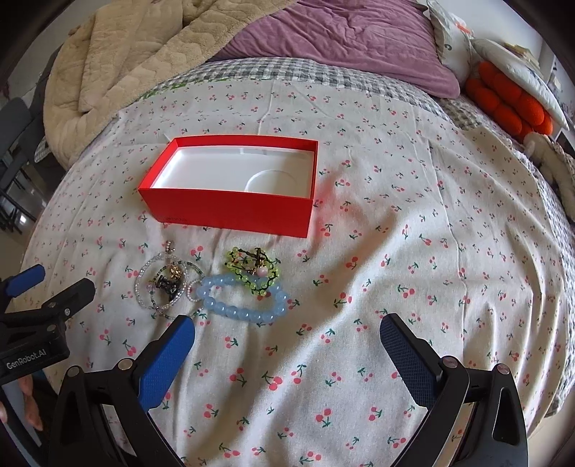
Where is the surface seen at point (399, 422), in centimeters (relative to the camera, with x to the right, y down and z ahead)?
(9.9, 15.1, 13.5)

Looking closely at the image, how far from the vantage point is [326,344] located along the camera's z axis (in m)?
0.173

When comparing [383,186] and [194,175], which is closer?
[194,175]

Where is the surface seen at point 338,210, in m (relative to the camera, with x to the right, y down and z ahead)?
(0.055, -0.047, 0.238)

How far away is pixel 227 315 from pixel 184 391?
82 millimetres

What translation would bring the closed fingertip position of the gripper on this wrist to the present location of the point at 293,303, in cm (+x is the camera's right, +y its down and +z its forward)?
(0.3, 0.9, 6.5)

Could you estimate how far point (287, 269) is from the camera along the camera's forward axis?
0.689 ft

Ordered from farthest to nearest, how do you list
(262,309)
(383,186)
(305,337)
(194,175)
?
1. (383,186)
2. (194,175)
3. (262,309)
4. (305,337)

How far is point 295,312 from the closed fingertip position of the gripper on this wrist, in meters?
0.061

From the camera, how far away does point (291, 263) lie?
0.697 feet

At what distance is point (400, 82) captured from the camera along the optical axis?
424 mm

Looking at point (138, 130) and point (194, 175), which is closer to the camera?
point (194, 175)

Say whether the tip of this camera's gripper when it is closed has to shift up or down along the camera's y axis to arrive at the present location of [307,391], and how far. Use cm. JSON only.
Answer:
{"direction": "down", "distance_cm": 7.6}

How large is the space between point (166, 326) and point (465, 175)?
18.18 inches

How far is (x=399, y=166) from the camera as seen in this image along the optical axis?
28.0cm

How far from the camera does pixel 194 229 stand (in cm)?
22.5

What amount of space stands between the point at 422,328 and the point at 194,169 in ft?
0.953

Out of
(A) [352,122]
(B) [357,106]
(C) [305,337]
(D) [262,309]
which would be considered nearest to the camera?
(C) [305,337]

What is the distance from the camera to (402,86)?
392mm

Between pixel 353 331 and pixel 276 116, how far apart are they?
0.339 m

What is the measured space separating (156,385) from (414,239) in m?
0.260

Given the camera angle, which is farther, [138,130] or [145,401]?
[138,130]

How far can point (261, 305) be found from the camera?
0.194 metres

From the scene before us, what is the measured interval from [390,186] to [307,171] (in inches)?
4.88

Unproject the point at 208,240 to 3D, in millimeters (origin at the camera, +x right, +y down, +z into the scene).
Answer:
(-82, -13, 219)

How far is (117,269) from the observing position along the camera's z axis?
197 mm

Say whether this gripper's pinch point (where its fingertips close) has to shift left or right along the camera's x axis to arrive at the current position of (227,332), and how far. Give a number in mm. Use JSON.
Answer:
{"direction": "left", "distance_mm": 54}
